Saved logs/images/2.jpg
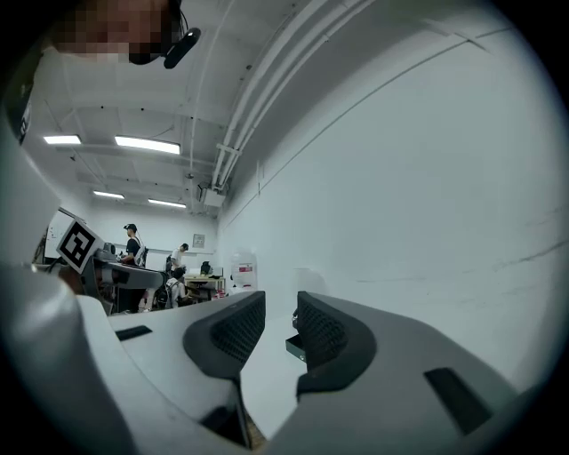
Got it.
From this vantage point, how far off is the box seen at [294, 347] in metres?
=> 0.48 metres
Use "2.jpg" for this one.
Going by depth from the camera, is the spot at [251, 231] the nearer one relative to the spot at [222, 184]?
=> Yep
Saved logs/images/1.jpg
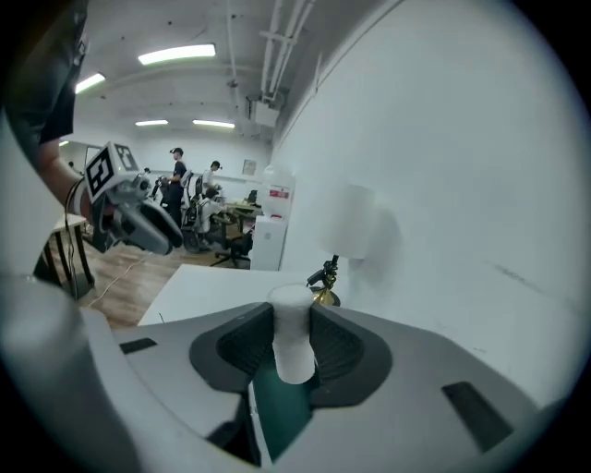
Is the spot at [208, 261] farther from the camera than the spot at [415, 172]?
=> Yep
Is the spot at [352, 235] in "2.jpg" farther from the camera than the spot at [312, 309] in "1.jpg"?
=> Yep
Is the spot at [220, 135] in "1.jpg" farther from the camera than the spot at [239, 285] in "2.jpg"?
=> Yep
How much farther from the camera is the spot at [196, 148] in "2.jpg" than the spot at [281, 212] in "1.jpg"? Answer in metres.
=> 1.36 metres
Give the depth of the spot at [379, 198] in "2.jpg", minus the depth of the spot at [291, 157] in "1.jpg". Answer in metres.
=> -0.97 metres
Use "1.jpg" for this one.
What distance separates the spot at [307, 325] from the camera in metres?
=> 0.10 metres
